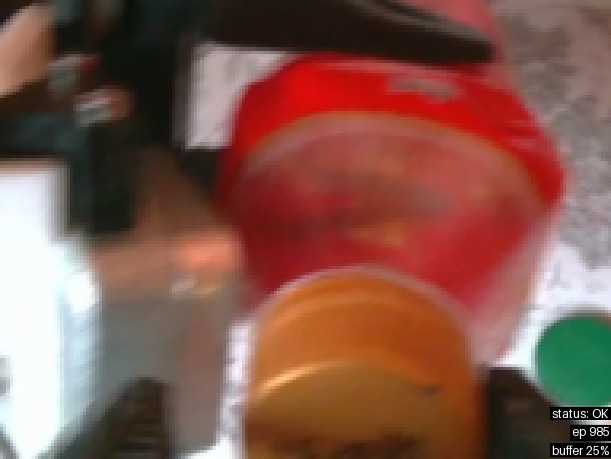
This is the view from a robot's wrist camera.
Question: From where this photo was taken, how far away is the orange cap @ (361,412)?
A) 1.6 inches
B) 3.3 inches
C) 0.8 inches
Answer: B

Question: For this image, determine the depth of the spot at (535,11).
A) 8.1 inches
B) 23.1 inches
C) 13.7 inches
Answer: C

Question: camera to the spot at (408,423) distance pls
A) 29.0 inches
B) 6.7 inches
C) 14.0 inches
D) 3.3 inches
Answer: D

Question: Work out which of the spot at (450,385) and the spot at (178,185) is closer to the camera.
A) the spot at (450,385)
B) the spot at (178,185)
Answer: A

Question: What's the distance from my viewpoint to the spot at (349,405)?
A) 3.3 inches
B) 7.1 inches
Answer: A

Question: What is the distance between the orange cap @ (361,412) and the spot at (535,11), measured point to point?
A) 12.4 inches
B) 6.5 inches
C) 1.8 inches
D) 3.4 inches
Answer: A

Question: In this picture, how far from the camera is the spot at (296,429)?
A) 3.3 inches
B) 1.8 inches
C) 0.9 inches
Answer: A

